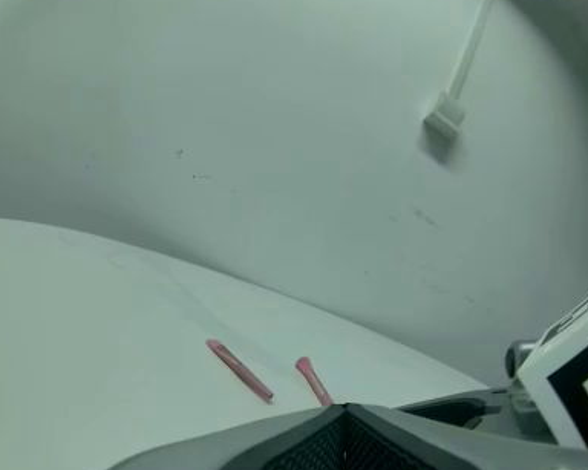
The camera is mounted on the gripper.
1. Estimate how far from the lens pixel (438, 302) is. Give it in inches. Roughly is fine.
Roughly 21 inches.
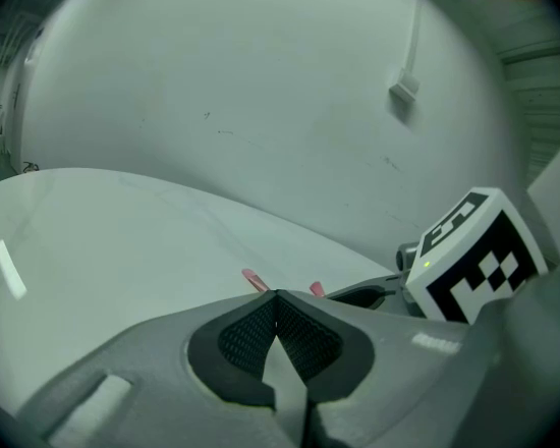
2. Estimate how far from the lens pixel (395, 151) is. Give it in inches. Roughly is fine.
Roughly 16 inches.
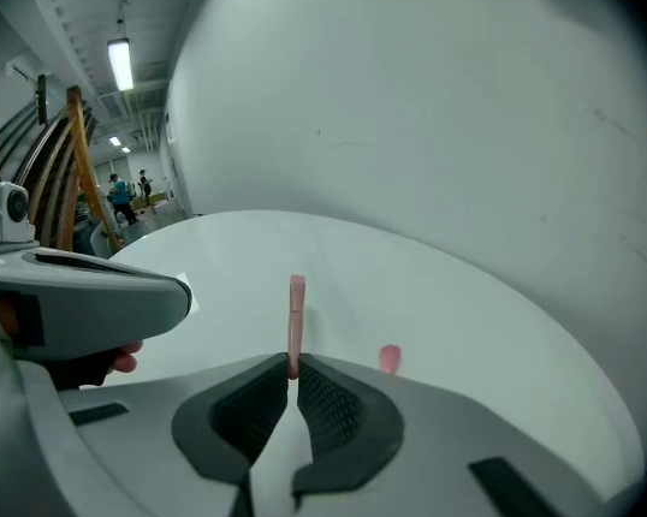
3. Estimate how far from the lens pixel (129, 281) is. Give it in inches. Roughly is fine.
Roughly 2 inches.
